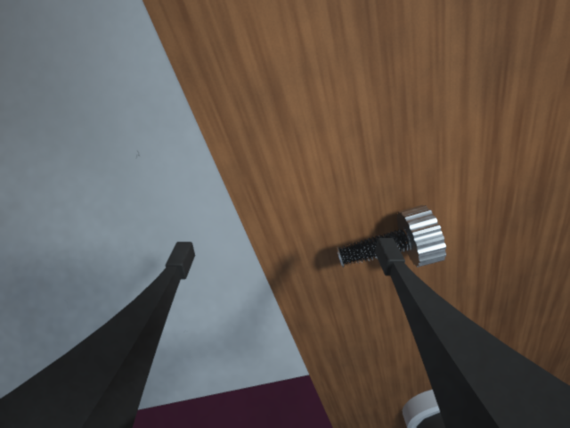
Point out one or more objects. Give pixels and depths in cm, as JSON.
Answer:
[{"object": "bolt", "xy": [411, 237], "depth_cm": 18.1}]

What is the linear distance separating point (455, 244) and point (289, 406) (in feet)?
6.299

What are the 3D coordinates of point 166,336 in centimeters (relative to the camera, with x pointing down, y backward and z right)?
(11.6, -27.1, -11.2)

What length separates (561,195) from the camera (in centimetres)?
19.8

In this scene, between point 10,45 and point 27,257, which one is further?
point 27,257

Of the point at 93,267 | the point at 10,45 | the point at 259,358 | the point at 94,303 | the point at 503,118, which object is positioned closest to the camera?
the point at 10,45

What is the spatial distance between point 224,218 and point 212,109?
75 millimetres

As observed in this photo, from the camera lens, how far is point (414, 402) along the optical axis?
333 mm

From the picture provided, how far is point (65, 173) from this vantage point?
18.3 cm

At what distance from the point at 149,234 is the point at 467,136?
222 millimetres

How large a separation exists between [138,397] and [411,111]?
7.19 inches

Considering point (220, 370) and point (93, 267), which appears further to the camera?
point (220, 370)

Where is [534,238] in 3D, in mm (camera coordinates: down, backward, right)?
(19, -217, 189)

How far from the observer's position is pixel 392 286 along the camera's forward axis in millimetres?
241

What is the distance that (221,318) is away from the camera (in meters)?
0.259

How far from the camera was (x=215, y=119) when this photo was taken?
6.58 inches

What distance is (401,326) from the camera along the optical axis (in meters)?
0.269

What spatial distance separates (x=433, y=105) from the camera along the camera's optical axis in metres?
0.165
